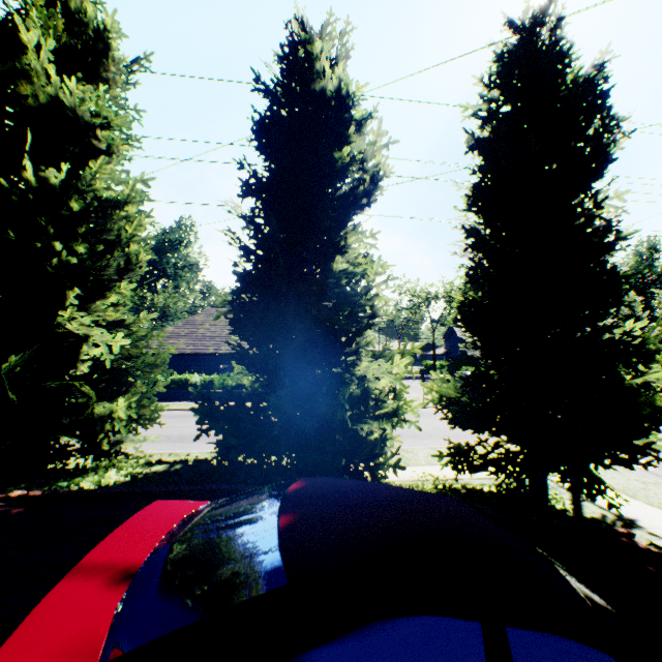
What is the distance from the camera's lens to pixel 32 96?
235 inches

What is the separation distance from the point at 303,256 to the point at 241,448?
15.0 feet

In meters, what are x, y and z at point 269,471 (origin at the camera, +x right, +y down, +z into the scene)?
(-1.17, 2.67, 6.30)

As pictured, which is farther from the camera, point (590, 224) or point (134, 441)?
point (590, 224)

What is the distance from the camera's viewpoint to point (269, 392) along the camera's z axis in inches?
327

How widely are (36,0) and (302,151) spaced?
5.38 meters

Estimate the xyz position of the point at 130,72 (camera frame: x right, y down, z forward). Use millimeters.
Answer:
(-5097, -6573, 8430)

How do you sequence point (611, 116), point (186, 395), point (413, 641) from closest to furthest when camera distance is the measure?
point (413, 641), point (611, 116), point (186, 395)

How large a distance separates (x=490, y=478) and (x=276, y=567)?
9.85 meters

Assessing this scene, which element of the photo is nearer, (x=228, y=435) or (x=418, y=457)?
(x=228, y=435)

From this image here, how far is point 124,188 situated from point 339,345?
551 cm

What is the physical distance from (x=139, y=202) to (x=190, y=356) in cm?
2132

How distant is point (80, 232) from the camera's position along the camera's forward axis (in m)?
6.72

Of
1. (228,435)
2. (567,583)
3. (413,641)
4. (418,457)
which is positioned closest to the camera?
(413,641)

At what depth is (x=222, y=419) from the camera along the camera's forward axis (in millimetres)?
6297

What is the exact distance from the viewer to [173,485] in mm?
5605

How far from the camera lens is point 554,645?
149 centimetres

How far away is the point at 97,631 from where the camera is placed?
1.49 metres

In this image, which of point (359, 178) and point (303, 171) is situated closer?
point (303, 171)

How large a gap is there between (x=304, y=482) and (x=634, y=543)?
782 cm

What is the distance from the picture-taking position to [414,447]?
1260cm

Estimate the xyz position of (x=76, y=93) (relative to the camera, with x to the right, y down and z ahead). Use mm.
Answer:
(-4664, -4342, 6055)

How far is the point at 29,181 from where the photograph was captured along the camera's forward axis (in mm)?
5879
